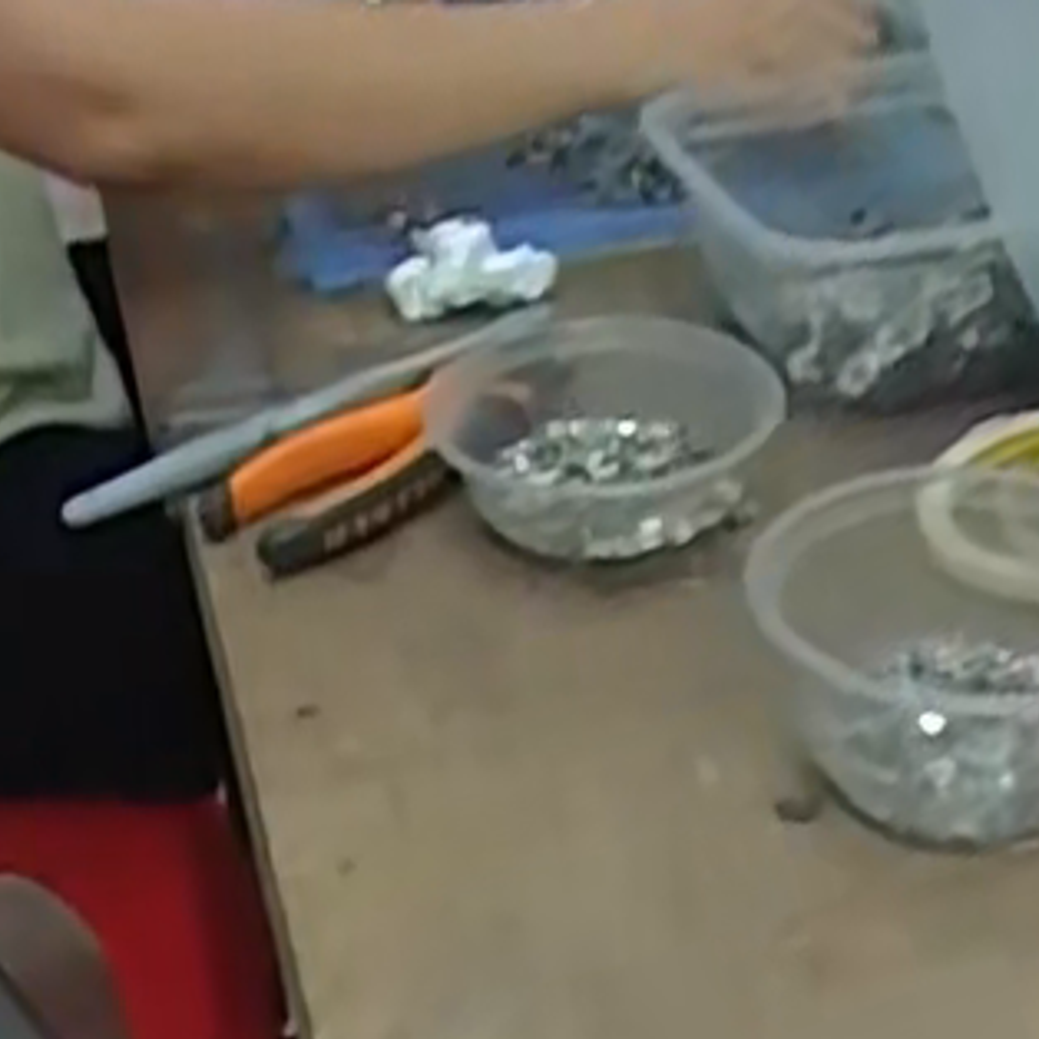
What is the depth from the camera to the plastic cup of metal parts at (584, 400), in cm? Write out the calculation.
Edges: (424, 415), (786, 415)
Physical size across the line of sight ≈ 12.2 cm
Size in the image = 786 - 424 = 362 px
Focal length ≈ 2000 px
Depth = focal length × physical size / size in the image = 2000 × 12.2 / 362 = 67.4 cm
